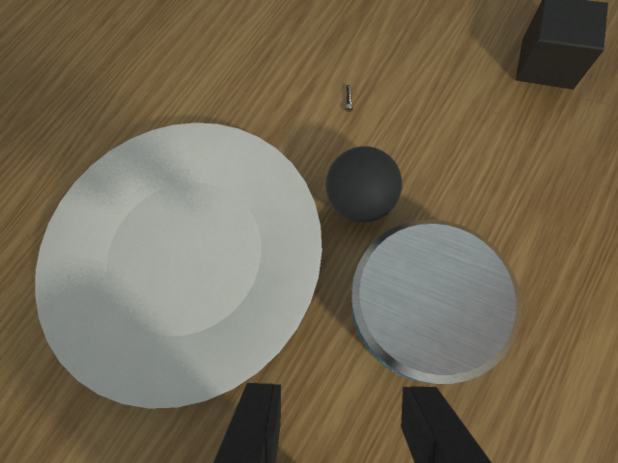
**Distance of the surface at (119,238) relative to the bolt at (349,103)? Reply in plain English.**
Straight-line distance, the bolt at (349,103) to the surface at (119,238): 0.182 meters.

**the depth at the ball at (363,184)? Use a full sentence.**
The camera's distance to the ball at (363,184) comes out to 0.220 meters.

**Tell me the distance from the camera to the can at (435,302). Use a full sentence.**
The can at (435,302) lies at roughly 0.204 meters from the camera.

